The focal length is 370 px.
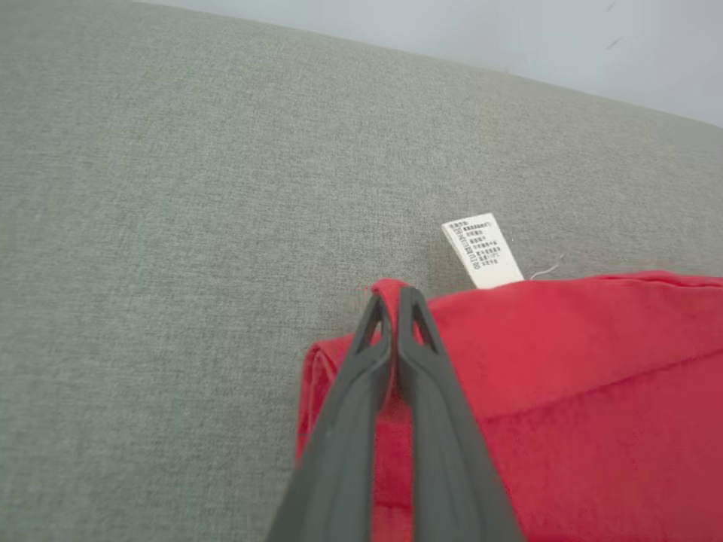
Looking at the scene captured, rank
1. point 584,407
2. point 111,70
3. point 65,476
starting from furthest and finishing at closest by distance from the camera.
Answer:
point 111,70 → point 584,407 → point 65,476

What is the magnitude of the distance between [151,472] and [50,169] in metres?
0.142

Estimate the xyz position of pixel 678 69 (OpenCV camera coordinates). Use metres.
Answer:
(0.420, -0.268, 0.433)

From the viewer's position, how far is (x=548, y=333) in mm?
134

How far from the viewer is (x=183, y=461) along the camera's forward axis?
12.1 cm

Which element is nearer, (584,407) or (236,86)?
(584,407)

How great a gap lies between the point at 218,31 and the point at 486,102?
194mm

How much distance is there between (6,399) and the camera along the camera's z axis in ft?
0.402

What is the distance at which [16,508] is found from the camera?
0.110 metres

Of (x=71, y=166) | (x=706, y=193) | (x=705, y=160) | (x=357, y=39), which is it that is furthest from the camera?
(x=357, y=39)

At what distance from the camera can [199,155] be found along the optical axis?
183mm

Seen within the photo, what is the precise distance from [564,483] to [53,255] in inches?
8.39

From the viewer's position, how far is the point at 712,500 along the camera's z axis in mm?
133

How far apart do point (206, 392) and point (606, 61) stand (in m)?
0.567

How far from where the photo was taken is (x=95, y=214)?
159mm

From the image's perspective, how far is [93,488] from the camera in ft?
0.378

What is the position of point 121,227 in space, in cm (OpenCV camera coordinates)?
(-10.0, -1.8, 15.8)

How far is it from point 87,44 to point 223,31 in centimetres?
8.3

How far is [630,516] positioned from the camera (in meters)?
0.127

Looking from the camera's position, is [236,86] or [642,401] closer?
[642,401]

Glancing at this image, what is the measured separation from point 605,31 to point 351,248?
47.1 cm

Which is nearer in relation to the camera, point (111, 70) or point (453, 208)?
point (453, 208)

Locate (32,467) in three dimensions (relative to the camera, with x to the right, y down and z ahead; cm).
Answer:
(-10.1, 6.0, 11.5)
